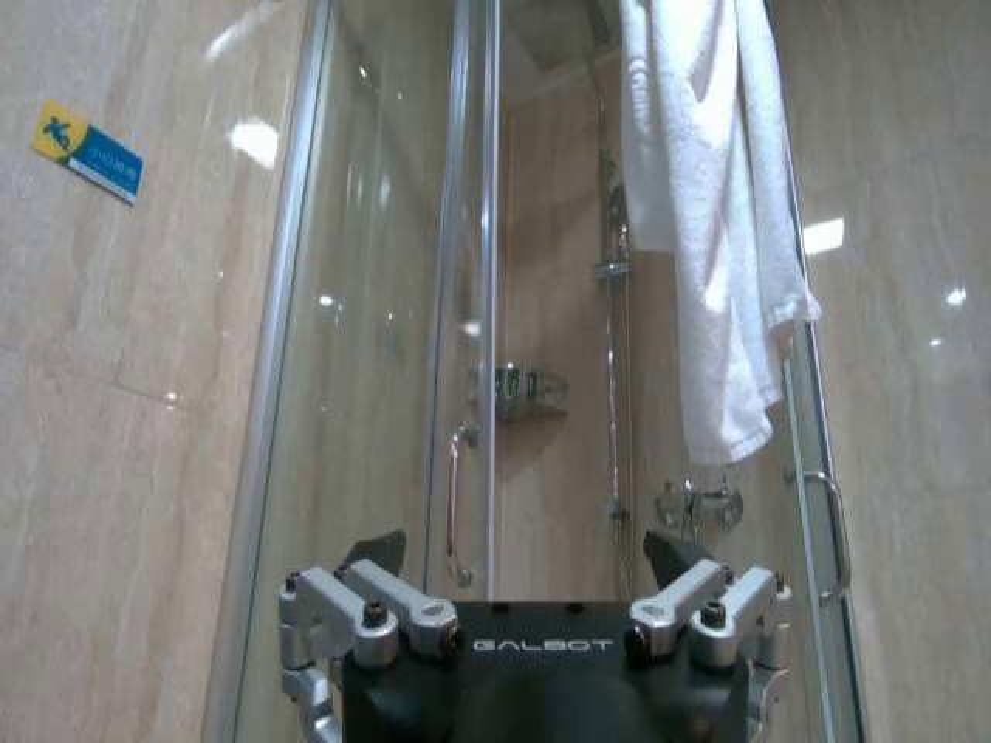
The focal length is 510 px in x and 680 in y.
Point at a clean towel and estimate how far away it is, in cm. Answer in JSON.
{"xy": [706, 166], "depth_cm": 64.1}
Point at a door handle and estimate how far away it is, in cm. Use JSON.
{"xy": [466, 434], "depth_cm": 69.4}
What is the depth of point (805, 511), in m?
0.809
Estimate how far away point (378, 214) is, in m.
1.151
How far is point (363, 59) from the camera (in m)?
1.165
